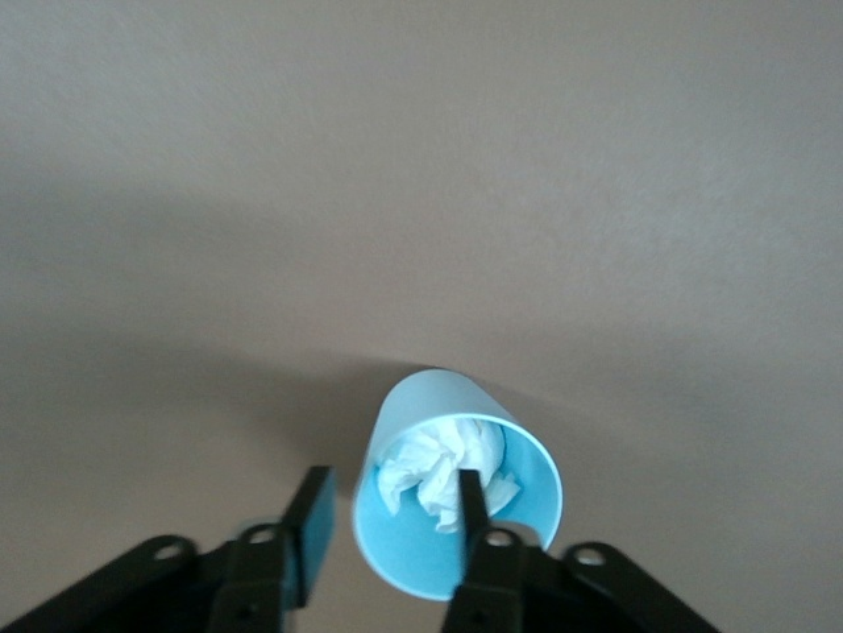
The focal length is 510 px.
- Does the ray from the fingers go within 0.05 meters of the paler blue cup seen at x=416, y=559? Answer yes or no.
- Yes
